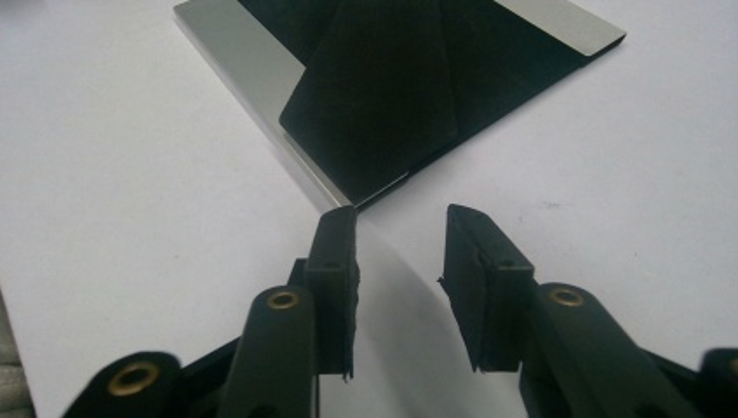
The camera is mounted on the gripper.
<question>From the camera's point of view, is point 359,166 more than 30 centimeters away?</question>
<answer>no</answer>
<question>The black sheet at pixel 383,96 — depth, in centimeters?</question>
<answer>Somewhere near 15.5 centimeters.</answer>
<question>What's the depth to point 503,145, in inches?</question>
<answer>It's 5.7 inches away.</answer>
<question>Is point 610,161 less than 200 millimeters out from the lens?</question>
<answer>yes</answer>
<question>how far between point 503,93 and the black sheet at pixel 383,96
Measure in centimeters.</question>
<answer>Close to 5.1 centimeters.</answer>
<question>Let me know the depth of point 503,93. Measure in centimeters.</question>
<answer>Roughly 15.8 centimeters.</answer>
